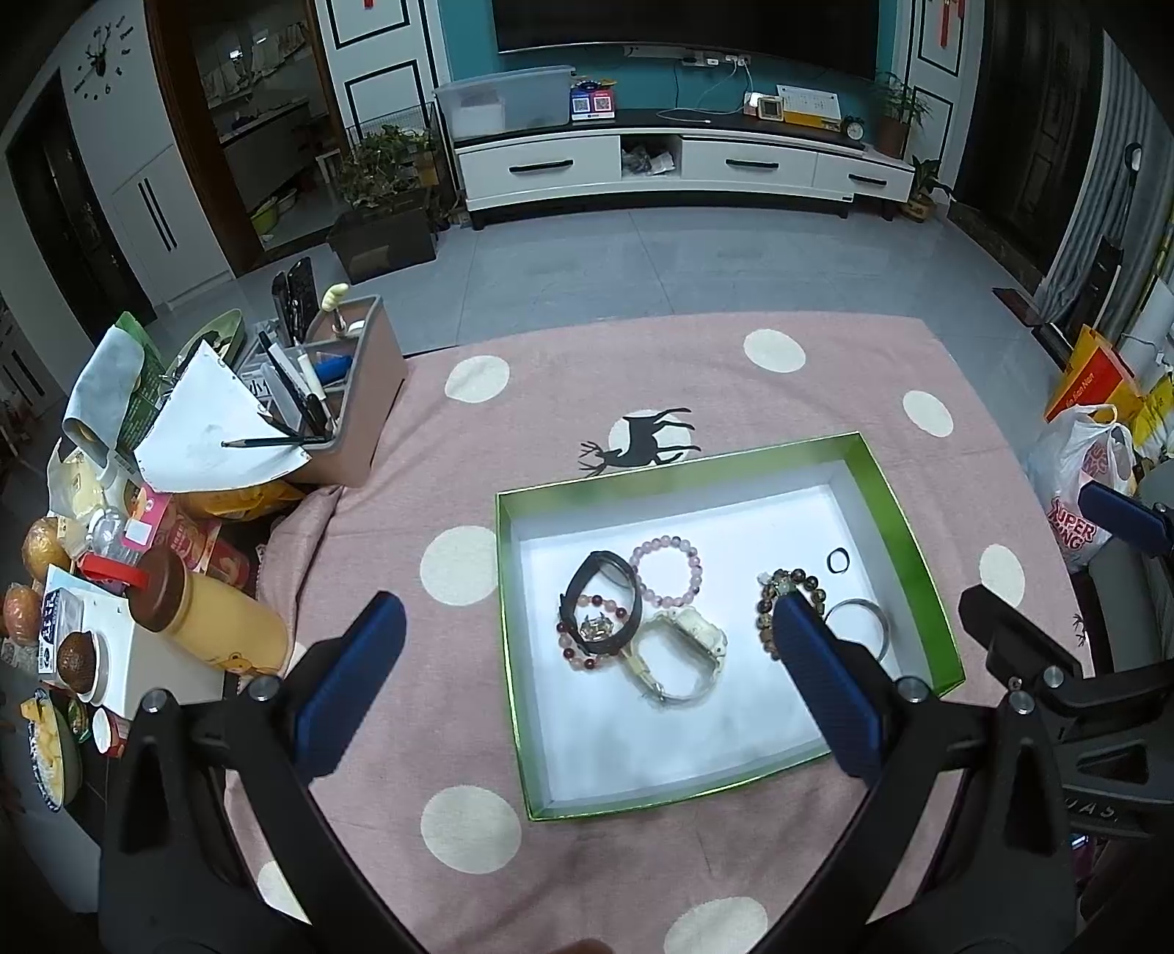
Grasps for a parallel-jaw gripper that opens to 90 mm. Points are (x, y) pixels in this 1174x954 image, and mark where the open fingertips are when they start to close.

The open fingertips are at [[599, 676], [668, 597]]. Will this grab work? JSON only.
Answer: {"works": true}

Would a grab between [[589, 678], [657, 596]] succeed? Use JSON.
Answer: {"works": true}

